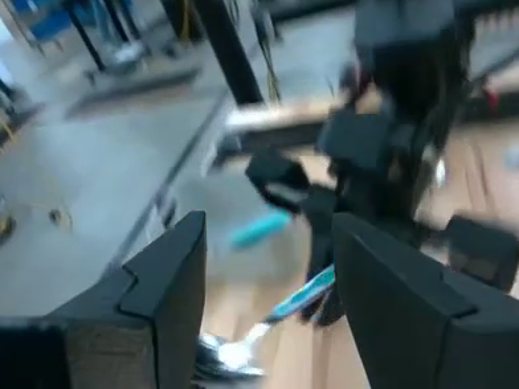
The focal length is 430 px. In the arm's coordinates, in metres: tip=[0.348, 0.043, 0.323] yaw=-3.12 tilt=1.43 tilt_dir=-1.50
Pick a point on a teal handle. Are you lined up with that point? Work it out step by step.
Teal handle: at (297, 298)
Where the gripper would land if it went straight down: below the picture
Offset right in the picture ≈ -0.018 m
Offset up in the picture ≈ 0.115 m
Picture right, in the arm's axes = (cos(yaw), sin(yaw)) = (cos(-3.12), sin(-3.12)) = (-1.000, -0.022)
Picture up, in the arm's axes = (-sin(yaw), cos(yaw)) = (0.022, -1.000)
Move = offset right * picture right + offset up * picture up = -0.018 * (-1.000, -0.022) + 0.115 * (0.022, -1.000) = (0.021, -0.115) m
New position = tip + move = (0.348, 0.043) + (0.021, -0.115) = (0.369, -0.072) m
Distance to move = sqrt(0.021^2 + (-0.115)^2) = 0.117 m
Lined up (within 0.02 m)? 0.117 >= 0.02, so no
